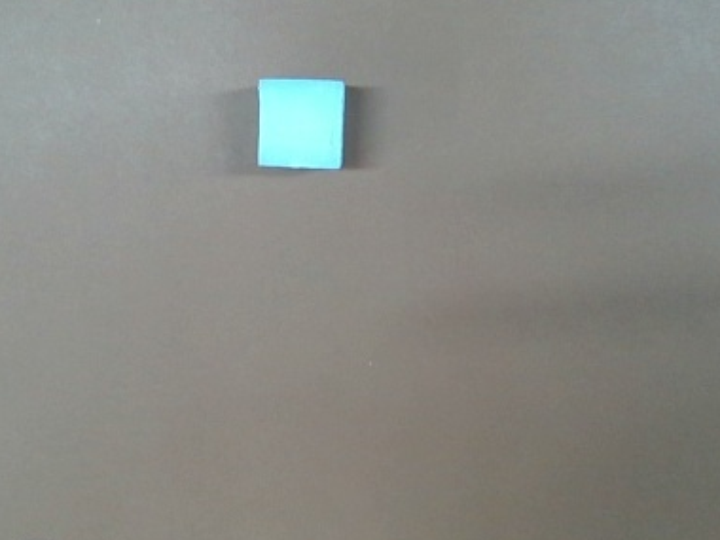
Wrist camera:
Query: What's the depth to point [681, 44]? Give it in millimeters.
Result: 571 millimeters.
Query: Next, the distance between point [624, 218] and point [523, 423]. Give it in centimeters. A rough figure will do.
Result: 19 centimeters.
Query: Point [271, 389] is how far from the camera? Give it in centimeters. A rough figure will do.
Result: 62 centimeters.
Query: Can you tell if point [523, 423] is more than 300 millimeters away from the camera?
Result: Yep.
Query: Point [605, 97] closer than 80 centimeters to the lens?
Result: Yep.
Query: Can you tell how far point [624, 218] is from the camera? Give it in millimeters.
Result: 596 millimeters.
